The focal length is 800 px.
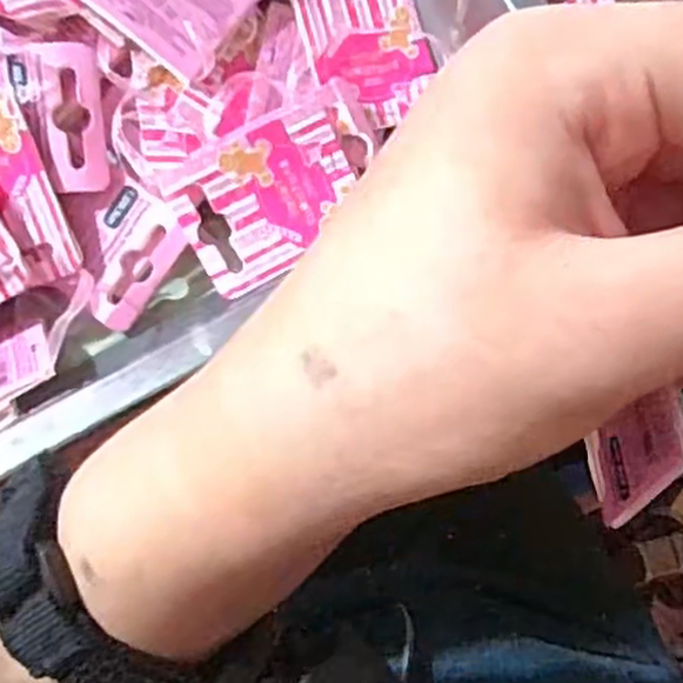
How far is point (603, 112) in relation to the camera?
4.87 inches

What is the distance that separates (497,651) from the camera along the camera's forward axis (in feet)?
1.20

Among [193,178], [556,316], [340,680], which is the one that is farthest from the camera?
[340,680]

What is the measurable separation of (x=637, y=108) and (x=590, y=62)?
10 mm

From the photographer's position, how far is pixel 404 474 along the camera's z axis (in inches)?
5.17

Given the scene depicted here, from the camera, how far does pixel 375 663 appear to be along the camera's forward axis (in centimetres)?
33.4

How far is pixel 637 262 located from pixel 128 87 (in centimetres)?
20.9

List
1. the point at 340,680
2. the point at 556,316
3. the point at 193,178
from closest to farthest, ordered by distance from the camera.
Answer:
the point at 556,316, the point at 193,178, the point at 340,680

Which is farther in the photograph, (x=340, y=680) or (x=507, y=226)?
(x=340, y=680)

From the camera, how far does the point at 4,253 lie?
26.4cm

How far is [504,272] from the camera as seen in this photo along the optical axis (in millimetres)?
120

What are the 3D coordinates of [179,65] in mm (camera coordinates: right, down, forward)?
(-51, -87, 274)

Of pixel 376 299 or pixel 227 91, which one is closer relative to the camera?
pixel 376 299

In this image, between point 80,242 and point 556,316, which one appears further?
point 80,242

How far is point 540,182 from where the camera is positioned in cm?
12.2

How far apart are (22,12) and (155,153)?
0.06m

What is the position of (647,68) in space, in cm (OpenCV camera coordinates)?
(4.7, -4.1, 12.3)

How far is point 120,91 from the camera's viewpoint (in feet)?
0.92

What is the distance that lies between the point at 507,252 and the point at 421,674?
27.3 centimetres

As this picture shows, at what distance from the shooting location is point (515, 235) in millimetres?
121

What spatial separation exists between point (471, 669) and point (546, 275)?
28.2cm

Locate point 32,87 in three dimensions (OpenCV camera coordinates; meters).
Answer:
(-0.096, -0.079, 0.273)
